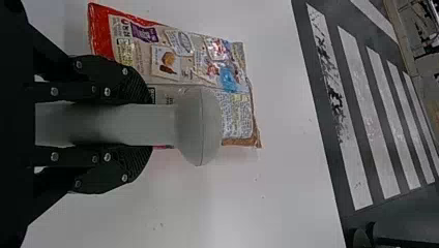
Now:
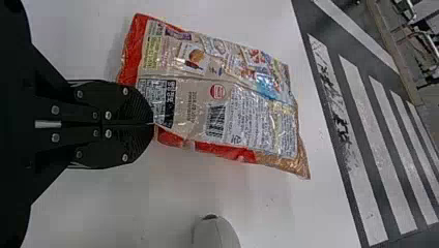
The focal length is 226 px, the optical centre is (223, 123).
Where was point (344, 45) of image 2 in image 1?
[343, 14]
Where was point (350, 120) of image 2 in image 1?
[345, 93]
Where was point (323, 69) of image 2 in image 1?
[320, 42]
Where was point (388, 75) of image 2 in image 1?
[387, 46]
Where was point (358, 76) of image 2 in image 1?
[356, 48]
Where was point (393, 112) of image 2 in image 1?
[388, 83]
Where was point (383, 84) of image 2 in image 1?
[381, 54]
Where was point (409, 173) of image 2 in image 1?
[398, 143]
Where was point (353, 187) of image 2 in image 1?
[344, 158]
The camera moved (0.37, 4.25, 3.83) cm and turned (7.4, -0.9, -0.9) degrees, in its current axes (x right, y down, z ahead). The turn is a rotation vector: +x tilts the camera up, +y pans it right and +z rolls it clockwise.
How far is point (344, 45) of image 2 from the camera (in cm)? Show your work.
In image 1: (343, 14)
Lens distortion: small
With the camera's turn undone = (343, 14) rotated by (-7.4, 0.9, 0.9) degrees = (343, 49)
Parallax in y = 49 - 45 = 4 px, too small to triangulate
Depth: about 338.2 cm
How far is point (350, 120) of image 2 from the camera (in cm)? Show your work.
In image 1: (345, 93)
Lens distortion: small
With the camera's turn undone = (345, 93) rotated by (-7.4, 0.9, 0.9) degrees = (349, 124)
Parallax in y = 124 - 120 = 4 px, too small to triangulate
Depth: about 249.8 cm
